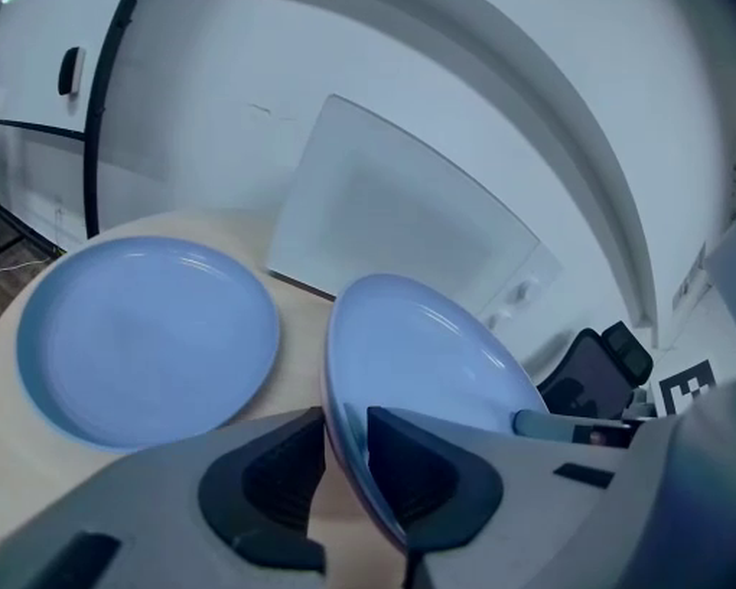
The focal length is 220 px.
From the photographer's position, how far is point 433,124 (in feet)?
1.758

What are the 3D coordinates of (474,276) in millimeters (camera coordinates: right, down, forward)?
(164, -28, 323)

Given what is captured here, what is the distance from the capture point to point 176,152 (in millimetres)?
481

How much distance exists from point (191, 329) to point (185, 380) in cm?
5.5

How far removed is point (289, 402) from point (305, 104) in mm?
707

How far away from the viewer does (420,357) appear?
16.6cm

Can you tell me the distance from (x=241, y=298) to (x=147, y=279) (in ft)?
0.369

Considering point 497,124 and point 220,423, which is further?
point 497,124

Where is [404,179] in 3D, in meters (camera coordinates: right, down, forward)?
(0.045, -0.136, 0.243)

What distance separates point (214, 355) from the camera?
167mm

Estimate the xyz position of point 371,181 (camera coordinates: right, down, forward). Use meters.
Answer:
(0.006, -0.133, 0.241)

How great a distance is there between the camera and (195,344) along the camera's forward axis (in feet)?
0.537

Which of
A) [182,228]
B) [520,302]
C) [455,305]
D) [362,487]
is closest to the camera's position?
[362,487]

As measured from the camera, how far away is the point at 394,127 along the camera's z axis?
0.210 m

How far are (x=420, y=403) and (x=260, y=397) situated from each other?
5.41 inches

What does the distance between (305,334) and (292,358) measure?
1.74 inches

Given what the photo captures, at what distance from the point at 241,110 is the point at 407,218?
630 millimetres

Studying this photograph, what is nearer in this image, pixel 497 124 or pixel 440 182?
pixel 440 182

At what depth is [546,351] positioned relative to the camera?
109.7cm

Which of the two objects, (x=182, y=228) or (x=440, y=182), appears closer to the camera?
(x=440, y=182)

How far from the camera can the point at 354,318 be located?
0.478 feet

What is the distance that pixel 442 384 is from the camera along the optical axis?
0.548ft

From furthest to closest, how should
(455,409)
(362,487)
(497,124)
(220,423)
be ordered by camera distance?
(497,124), (455,409), (220,423), (362,487)
